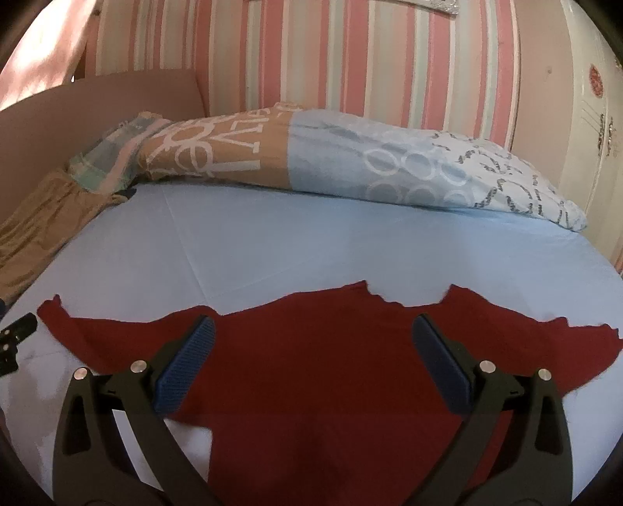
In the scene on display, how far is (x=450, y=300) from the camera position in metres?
0.295

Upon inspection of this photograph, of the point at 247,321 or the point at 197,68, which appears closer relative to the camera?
the point at 247,321

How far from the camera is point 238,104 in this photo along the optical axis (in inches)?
53.50

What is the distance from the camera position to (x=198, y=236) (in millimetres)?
432

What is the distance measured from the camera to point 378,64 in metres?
1.093

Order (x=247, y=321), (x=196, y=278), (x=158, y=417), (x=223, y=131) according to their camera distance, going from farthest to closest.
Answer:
(x=223, y=131), (x=196, y=278), (x=247, y=321), (x=158, y=417)

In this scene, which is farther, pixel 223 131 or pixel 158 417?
pixel 223 131

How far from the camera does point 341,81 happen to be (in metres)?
1.198

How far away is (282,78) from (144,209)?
1.225 m

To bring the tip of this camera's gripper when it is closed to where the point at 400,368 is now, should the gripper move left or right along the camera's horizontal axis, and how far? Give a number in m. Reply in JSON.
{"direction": "right", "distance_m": 0.091}

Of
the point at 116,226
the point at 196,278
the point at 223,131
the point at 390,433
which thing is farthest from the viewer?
the point at 223,131

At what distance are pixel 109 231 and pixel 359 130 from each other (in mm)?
710

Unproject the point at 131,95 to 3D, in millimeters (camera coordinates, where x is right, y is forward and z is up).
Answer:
(-908, 765, 774)

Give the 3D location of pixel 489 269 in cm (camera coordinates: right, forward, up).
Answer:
(34.0, 36.7, -3.9)

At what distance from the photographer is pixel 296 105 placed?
124.8cm

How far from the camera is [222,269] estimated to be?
1.177ft

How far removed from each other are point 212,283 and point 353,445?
28.1 cm

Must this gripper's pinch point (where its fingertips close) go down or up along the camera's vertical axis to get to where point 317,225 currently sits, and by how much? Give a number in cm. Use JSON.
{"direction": "up", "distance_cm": 8.5}

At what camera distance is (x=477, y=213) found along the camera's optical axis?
21.42 inches

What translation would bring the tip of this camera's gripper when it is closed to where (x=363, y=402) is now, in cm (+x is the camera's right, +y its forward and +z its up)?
(4.7, 5.9, -10.6)

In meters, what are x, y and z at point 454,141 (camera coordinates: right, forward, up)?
(0.531, 0.715, 0.401)

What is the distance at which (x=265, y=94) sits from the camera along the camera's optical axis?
51.41 inches

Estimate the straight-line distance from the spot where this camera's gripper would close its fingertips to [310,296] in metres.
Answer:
0.177

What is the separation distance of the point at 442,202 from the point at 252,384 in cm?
58.1

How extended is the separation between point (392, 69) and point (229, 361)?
159.3cm

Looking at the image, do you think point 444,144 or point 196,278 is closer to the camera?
point 196,278

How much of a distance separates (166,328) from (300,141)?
520 millimetres
